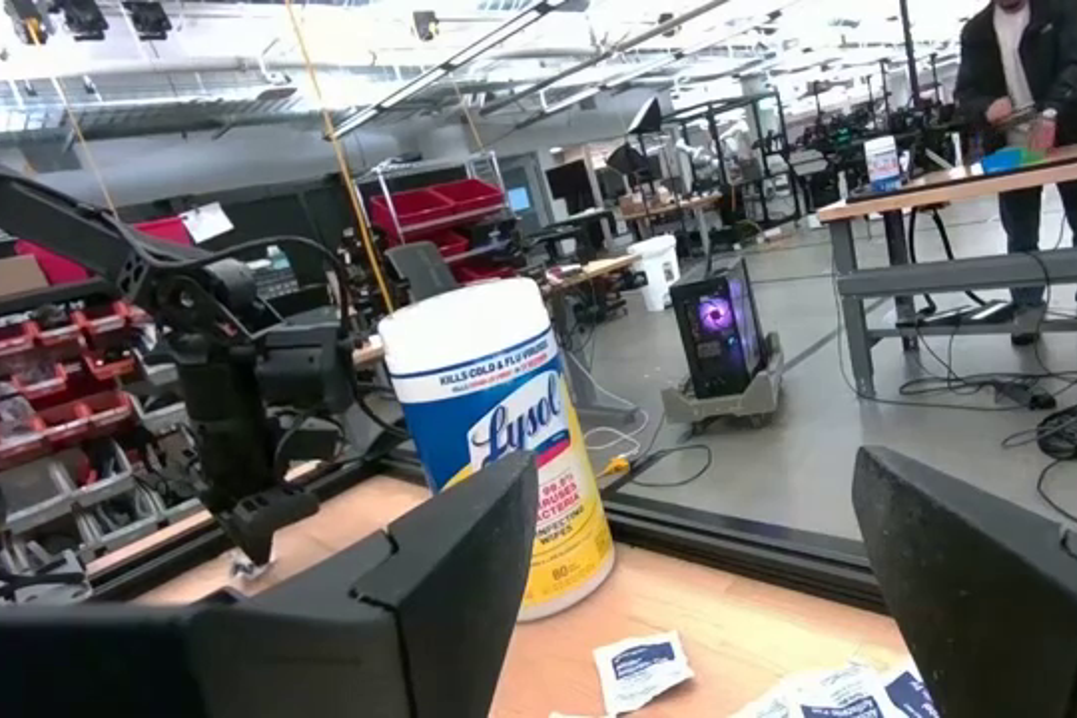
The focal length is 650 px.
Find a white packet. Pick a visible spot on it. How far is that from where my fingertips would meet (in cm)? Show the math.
Where the fingertips would meet: at (692, 472), depth ≈ 10.9 cm
White packet: at (643, 667), depth ≈ 36.7 cm
Ahead = object depth - fingertip depth = 36.7 - 10.9 = 25.8 cm
Right of the fingertips ≈ -0.3 cm
Down from the fingertips ≈ 15.5 cm
Total distance = √(ahead² + right² + down²) = √(25.8² + (-0.3)² + 15.5²) = 30.1 cm
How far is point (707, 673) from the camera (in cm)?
35.8
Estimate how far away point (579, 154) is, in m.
4.868
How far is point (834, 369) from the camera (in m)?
3.054
